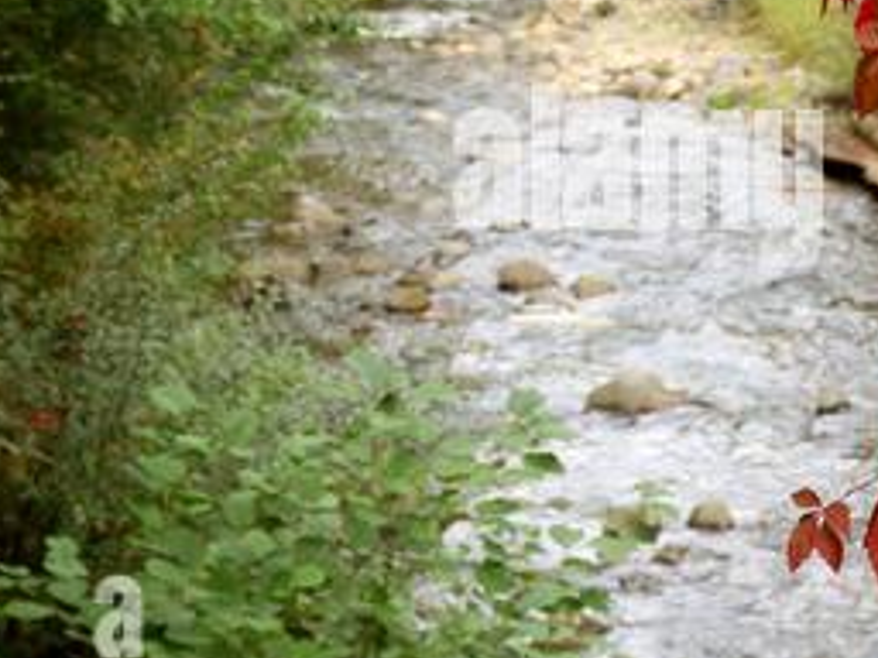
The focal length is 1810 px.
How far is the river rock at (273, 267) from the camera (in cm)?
868.0
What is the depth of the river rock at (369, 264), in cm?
904.7
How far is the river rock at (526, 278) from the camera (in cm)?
880.5
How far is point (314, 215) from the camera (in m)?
9.547
